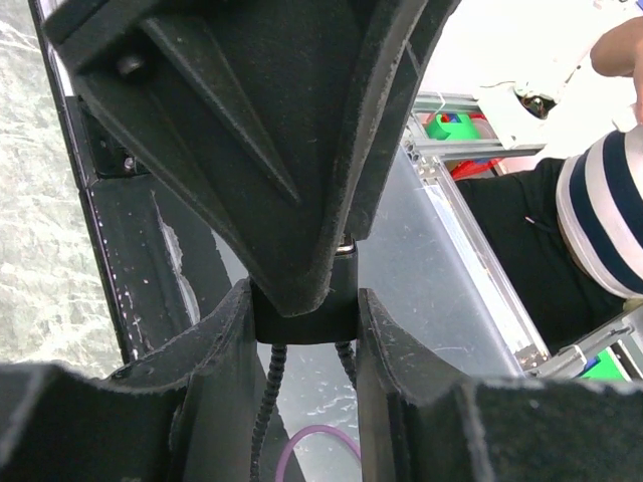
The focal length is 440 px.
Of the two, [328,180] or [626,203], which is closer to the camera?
[328,180]

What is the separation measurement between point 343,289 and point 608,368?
2.640 feet

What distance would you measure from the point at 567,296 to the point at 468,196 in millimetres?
294

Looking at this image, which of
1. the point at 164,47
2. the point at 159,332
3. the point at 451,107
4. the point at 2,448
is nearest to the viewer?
the point at 2,448

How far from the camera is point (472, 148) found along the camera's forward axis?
0.834 metres

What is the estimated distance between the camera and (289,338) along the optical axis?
0.131m

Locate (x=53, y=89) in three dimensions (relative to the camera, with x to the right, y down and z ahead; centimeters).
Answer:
(-31.5, -17.8, 51.4)

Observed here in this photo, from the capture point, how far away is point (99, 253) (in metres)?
0.448

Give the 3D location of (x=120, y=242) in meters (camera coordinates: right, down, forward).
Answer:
(-0.212, 0.002, 0.461)

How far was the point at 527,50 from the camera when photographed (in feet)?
2.892

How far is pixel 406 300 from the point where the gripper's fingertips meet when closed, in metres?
0.472

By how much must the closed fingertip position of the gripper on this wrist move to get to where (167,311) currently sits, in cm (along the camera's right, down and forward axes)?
(-15.6, 5.5, 30.0)

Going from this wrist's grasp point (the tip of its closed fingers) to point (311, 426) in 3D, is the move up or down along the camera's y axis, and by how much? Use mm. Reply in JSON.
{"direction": "down", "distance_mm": 177}

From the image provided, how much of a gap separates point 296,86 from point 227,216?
37 millimetres

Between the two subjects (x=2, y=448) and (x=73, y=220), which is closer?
(x=2, y=448)

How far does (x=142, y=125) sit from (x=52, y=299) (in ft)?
1.273

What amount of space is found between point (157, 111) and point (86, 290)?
0.389 m

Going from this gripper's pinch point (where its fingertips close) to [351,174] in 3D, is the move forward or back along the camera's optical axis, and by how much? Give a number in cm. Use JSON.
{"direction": "back", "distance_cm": 5.7}

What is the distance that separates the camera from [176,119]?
9.9 centimetres

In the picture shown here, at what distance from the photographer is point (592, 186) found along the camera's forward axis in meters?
0.829

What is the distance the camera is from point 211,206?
0.105 m

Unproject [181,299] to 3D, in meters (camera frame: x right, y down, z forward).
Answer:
(-0.148, 0.062, 0.460)

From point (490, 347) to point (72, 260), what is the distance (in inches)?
21.83

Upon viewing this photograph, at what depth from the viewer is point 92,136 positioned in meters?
0.495

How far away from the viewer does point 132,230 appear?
0.473 metres

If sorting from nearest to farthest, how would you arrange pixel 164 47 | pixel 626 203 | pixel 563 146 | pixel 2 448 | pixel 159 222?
pixel 2 448 < pixel 164 47 < pixel 159 222 < pixel 626 203 < pixel 563 146

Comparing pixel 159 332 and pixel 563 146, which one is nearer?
pixel 159 332
